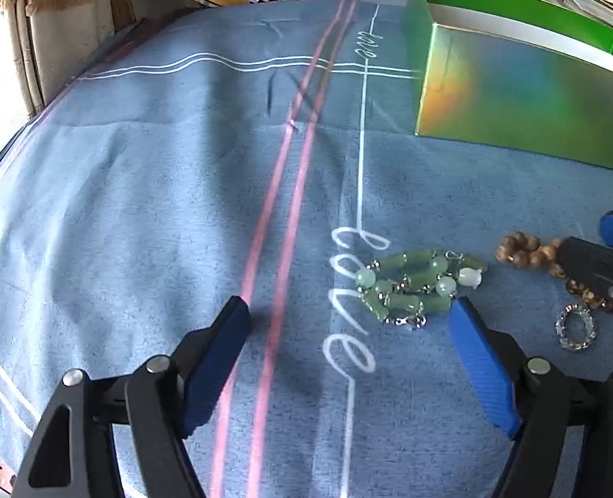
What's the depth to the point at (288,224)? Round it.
about 15cm

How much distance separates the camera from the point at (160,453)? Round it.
about 5cm

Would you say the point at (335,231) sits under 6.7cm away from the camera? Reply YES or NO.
NO

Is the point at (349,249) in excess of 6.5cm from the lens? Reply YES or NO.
YES

